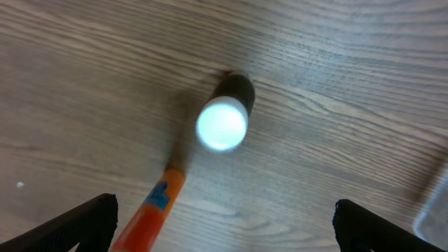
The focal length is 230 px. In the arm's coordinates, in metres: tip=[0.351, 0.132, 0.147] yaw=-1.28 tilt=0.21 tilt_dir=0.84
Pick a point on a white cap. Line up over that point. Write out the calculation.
White cap: at (221, 123)
Going straight down, the gripper lands at: (239, 118)
Error right in the picture ~ -0.007 m
Error up in the picture ~ 0.023 m, after correcting for the viewing angle (in raw pixels, the point is below the landing spot)
Picture right, in the arm's axes = (cos(yaw), sin(yaw)) = (cos(-1.28), sin(-1.28)) = (0.287, -0.958)
Picture up, in the arm's axes = (-sin(yaw), cos(yaw)) = (0.958, 0.287)
Move = error right * picture right + error up * picture up = -0.007 * (0.287, -0.958) + 0.023 * (0.958, 0.287) = (0.020, 0.013) m
Target = tip + move = (0.351, 0.132) + (0.020, 0.013) = (0.371, 0.145) m
Distance to move = sqrt(0.020**2 + 0.013**2) = 0.024 m
Lined up before moving (within 0.02 m)? 0.024 >= 0.02, so no
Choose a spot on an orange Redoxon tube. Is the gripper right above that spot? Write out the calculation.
Orange Redoxon tube: at (136, 240)
Going straight down, the gripper lands at: (239, 118)
Error right in the picture ~ -0.073 m
Error up in the picture ~ -0.076 m
Picture right, in the arm's axes = (cos(yaw), sin(yaw)) = (cos(-1.28), sin(-1.28)) = (0.287, -0.958)
Picture up, in the arm's axes = (-sin(yaw), cos(yaw)) = (0.958, 0.287)
Move = error right * picture right + error up * picture up = -0.073 * (0.287, -0.958) + (-0.076) * (0.958, 0.287) = (-0.094, 0.048) m
Target = tip + move = (0.351, 0.132) + (-0.094, 0.048) = (0.257, 0.180) m
Distance to move = sqrt((-0.094)**2 + 0.048**2) = 0.106 m
Lined up (within 0.02 m)? 0.106 >= 0.02, so no
